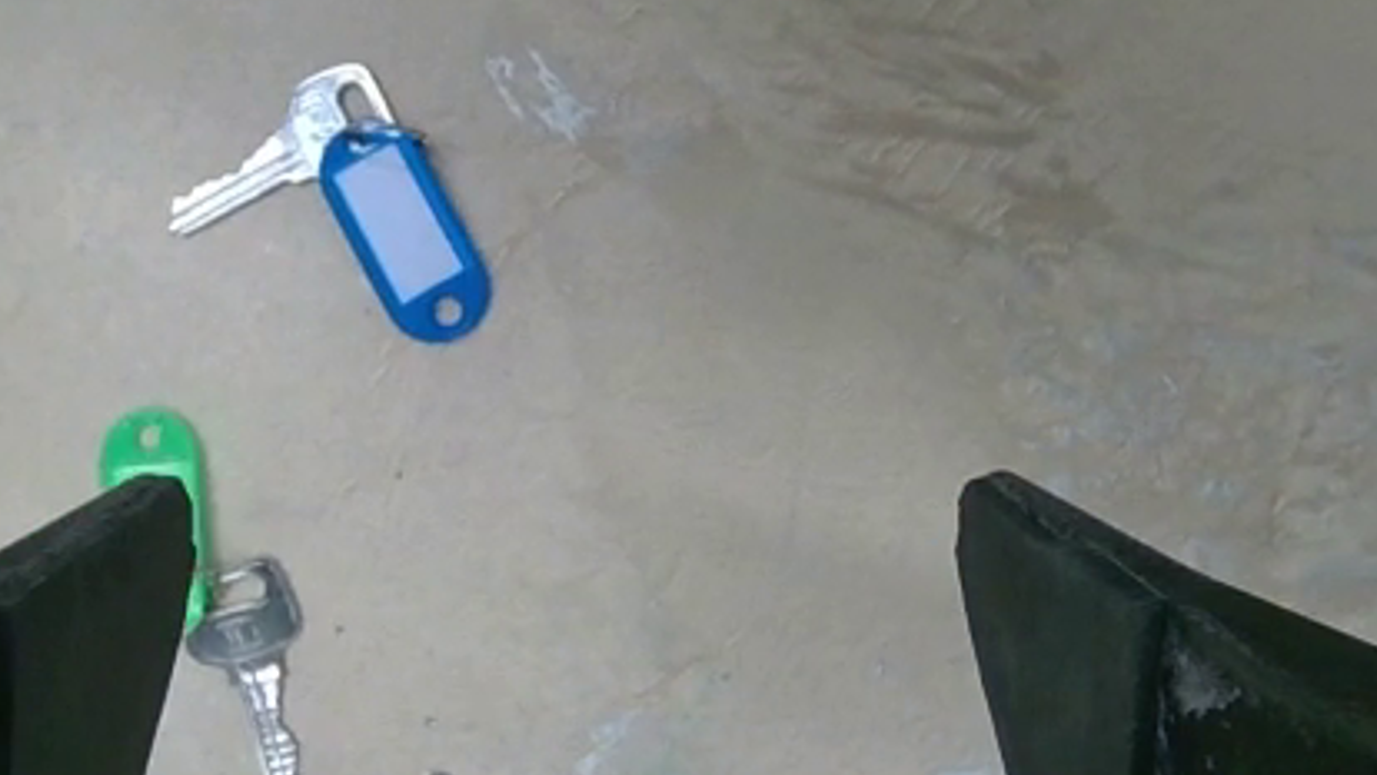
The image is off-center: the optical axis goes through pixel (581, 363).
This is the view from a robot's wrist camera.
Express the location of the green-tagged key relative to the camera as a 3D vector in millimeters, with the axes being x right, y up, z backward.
-92, -17, -276
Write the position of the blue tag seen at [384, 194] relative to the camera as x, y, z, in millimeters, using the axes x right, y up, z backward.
-40, 35, -269
